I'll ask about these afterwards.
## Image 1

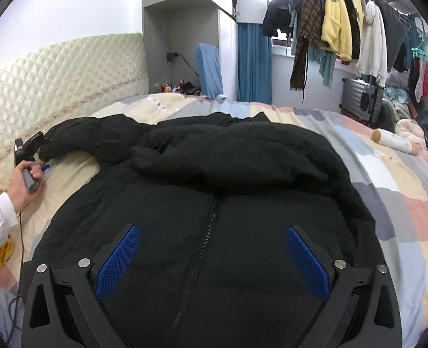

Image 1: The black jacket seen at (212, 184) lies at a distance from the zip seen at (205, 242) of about 0.10 metres.
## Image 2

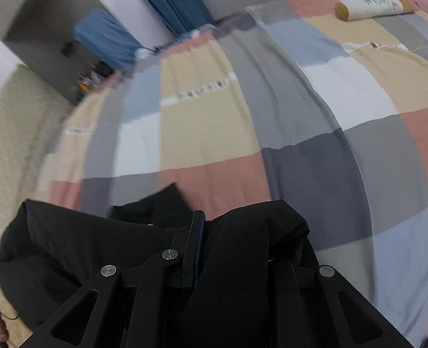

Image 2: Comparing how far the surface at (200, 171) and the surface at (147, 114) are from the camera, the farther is the surface at (147, 114).
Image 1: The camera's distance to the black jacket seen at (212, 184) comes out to 0.28 metres.
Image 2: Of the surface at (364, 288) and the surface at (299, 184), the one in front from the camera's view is the surface at (364, 288).
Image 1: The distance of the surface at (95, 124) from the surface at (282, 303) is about 0.54 metres.
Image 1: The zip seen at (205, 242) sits 0.20 metres from the camera.
